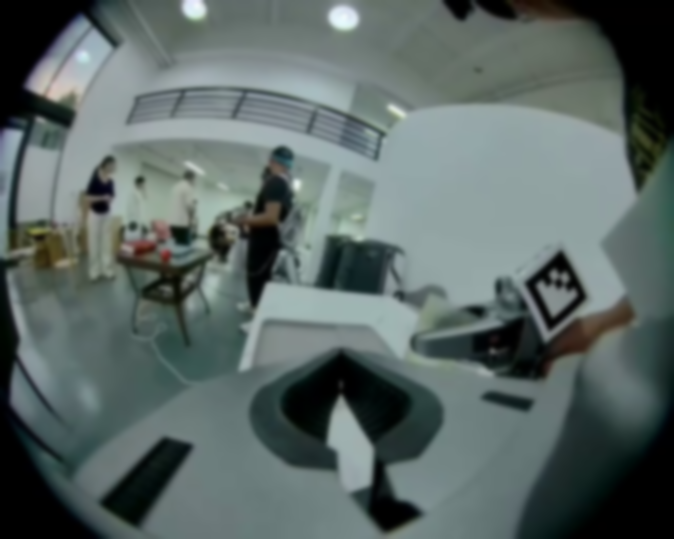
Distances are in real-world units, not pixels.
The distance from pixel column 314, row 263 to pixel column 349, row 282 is 142 centimeters.
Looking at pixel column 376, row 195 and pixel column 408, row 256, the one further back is pixel column 376, row 195.
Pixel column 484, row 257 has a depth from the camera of 105 centimeters.
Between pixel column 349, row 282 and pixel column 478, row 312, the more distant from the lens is pixel column 349, row 282.
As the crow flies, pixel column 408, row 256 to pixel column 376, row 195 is 157 centimeters.
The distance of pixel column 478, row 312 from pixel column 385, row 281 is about 155 centimeters.
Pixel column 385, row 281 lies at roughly 168 centimeters from the camera.
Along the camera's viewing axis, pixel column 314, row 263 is 294 centimeters out.
